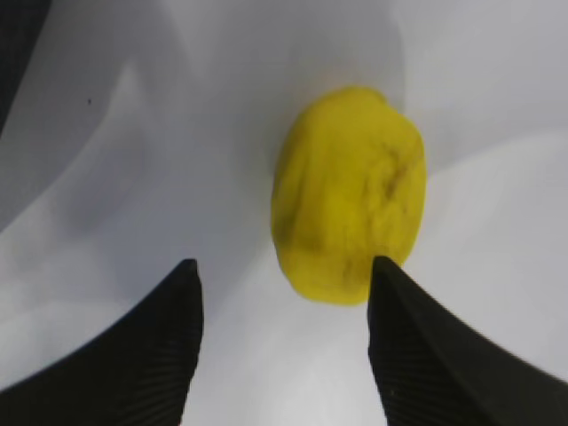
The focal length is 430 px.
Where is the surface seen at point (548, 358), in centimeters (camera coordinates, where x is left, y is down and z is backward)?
(-10.9, 6.7, -18.1)

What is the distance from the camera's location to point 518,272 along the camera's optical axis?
0.559 ft

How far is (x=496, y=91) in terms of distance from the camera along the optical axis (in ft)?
0.491

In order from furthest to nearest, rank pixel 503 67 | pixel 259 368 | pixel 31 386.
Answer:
pixel 259 368 > pixel 503 67 > pixel 31 386

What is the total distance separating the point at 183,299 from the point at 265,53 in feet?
0.295

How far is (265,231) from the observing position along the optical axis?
169 millimetres

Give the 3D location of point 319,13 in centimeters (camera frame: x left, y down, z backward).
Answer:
(-1.1, -6.1, -14.6)

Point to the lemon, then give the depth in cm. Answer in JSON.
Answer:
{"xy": [348, 207], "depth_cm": 12.0}

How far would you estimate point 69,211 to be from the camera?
0.169m

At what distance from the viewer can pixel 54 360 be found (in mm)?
191

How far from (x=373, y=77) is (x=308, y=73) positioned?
22 millimetres

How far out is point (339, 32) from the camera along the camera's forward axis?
147mm

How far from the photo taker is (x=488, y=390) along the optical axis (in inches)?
2.48

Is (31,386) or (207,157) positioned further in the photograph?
(207,157)

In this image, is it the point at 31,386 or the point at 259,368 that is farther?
the point at 259,368

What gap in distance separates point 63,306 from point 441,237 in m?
0.156

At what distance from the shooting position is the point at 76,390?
0.064 metres

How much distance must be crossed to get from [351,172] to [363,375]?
108 millimetres
